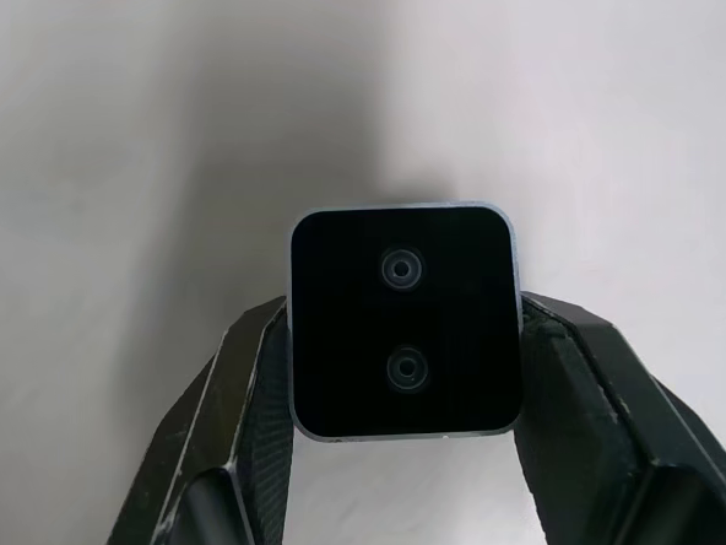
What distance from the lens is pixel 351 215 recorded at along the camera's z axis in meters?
0.089

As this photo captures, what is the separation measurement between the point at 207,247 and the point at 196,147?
0.081 ft

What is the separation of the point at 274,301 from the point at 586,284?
0.073 meters

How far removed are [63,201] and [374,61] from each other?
0.083 meters

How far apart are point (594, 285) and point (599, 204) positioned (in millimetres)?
21

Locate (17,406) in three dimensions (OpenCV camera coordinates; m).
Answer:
(-0.074, 0.029, 0.101)

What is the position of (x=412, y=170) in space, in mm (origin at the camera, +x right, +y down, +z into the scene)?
(12, -25, 118)

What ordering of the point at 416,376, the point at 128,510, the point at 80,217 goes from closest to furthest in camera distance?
the point at 128,510
the point at 416,376
the point at 80,217

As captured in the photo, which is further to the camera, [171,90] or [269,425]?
[171,90]

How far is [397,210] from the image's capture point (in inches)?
3.53

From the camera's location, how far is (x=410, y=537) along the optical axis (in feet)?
0.323

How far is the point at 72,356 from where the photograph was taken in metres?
0.105

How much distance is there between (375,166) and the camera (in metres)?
0.118

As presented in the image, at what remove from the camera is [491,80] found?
4.91 inches

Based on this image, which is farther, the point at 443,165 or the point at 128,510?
the point at 443,165

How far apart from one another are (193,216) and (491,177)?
72mm

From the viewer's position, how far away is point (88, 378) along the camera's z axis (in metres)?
0.104

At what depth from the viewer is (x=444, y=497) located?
10.0cm

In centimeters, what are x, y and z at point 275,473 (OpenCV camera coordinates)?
(-1.4, 3.1, 7.5)

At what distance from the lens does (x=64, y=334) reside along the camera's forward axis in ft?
0.346

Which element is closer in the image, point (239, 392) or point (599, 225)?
point (239, 392)

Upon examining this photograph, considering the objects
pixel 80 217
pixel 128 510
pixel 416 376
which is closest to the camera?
pixel 128 510

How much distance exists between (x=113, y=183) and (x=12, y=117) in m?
0.029
